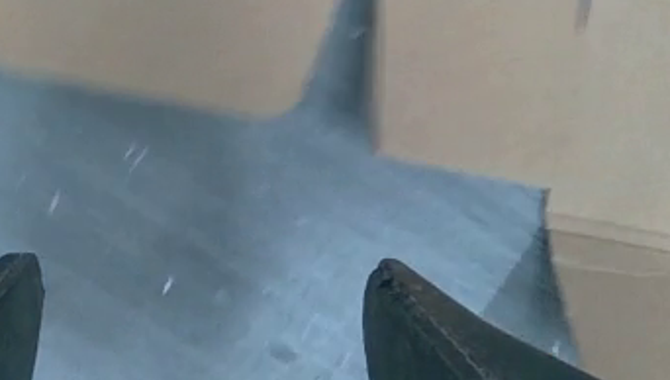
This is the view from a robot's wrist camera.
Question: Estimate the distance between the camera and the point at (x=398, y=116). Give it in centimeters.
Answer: around 22.0 centimeters

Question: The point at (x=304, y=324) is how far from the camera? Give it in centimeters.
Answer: around 22.0 centimeters

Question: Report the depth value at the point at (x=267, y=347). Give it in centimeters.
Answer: around 21.9 centimeters

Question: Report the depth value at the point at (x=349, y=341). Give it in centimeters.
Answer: around 22.4 centimeters

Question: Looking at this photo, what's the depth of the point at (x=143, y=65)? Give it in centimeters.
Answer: around 20.3 centimeters

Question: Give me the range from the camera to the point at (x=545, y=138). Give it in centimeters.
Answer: around 22.9 centimeters

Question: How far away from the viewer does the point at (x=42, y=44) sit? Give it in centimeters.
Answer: around 19.7 centimeters

